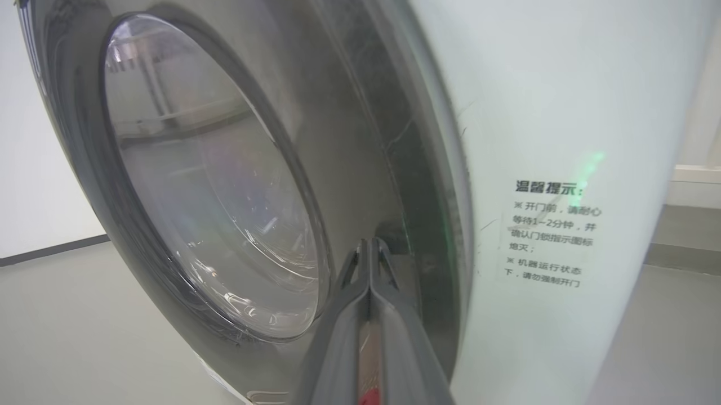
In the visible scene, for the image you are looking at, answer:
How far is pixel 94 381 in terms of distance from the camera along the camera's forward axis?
2.364 feet

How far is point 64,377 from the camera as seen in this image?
745mm

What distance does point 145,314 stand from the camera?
94.4cm

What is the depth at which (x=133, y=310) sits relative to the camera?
3.175ft

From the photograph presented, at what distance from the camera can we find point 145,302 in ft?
3.29

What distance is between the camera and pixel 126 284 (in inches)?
44.11

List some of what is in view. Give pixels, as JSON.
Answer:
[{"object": "printed notice", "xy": [550, 233]}]
